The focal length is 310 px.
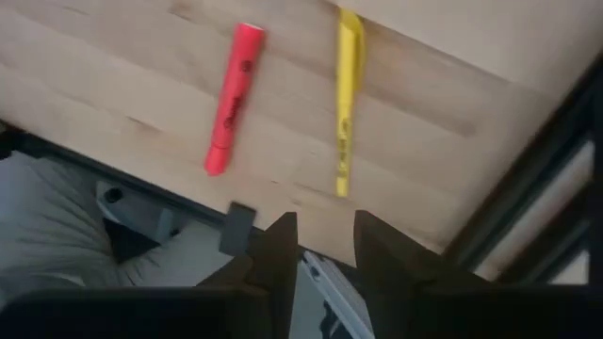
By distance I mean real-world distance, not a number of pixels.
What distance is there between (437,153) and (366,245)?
0.164 m

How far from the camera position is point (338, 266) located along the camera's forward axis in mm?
282

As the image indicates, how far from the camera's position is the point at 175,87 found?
0.241 meters

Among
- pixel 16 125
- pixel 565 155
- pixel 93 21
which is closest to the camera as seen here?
pixel 565 155

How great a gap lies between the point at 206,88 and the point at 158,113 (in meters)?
0.051

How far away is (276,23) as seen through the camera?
0.681 feet

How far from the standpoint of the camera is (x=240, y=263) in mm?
67

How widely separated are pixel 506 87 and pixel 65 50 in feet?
1.088

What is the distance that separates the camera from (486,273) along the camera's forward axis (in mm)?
247

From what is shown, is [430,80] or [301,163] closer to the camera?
[430,80]

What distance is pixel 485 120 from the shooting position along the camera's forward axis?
0.209 metres

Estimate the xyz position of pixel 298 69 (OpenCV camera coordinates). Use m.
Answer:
(0.000, -0.073, 0.218)

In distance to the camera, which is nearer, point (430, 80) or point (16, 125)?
point (430, 80)

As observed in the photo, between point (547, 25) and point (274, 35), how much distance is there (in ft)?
0.555

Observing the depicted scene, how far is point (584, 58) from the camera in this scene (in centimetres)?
18.4

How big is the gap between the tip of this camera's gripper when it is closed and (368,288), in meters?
0.028

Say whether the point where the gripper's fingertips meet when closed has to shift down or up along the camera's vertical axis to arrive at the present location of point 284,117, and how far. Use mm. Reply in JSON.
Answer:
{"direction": "up", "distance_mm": 60}

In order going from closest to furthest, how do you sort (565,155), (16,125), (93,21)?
(565,155) → (93,21) → (16,125)

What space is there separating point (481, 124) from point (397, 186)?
7.4cm

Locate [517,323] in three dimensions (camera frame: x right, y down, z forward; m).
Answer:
(0.027, 0.019, 0.037)

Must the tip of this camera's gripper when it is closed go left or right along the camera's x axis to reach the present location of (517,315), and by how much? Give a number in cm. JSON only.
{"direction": "right", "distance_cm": 1.7}

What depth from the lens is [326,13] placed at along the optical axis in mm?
200

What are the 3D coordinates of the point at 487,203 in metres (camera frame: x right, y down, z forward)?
(0.146, 0.025, 0.234)

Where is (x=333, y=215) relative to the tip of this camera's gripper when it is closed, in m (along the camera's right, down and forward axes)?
(0.019, 0.020, 0.156)

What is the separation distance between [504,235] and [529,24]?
148 mm

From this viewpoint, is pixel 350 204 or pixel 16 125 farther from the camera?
pixel 16 125

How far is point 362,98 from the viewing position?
217mm
